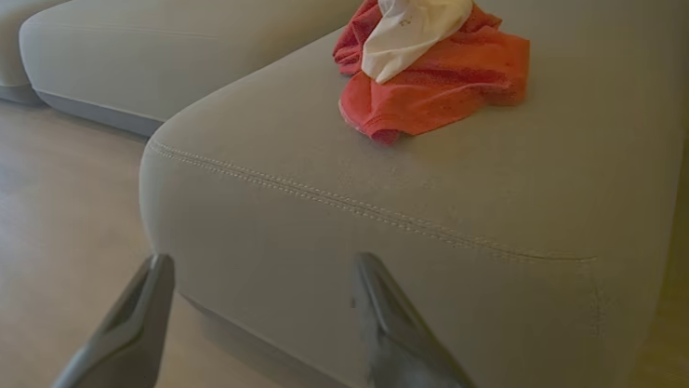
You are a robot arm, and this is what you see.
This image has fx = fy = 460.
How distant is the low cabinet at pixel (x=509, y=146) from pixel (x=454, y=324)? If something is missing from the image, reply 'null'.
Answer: null
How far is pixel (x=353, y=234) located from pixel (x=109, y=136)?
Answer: approx 46.0 inches
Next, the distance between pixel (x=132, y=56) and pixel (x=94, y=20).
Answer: 7.4 inches
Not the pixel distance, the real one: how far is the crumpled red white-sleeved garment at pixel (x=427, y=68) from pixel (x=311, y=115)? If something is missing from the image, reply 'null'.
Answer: Straight line: 5.0 inches.
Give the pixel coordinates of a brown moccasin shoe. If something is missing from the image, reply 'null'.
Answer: null
